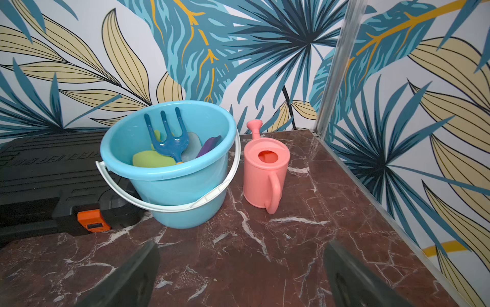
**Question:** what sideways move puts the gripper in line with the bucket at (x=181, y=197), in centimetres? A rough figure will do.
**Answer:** 10 centimetres to the left.

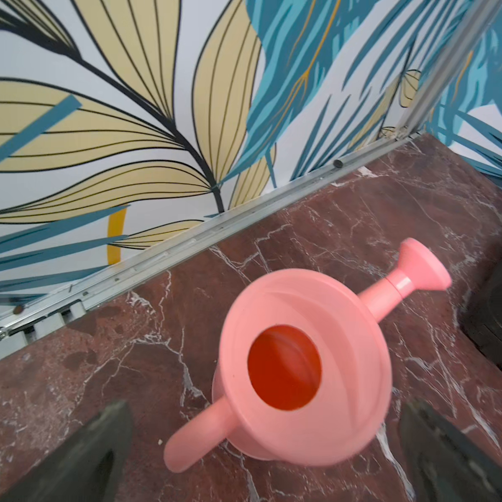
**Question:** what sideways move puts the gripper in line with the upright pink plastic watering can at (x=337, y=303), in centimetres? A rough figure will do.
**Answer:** 4 centimetres to the right.

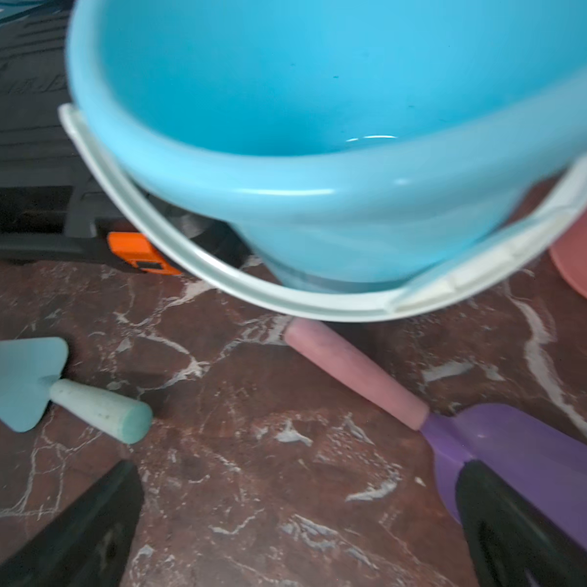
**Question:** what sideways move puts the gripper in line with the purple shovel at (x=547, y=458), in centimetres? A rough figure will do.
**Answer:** 14 centimetres to the right.

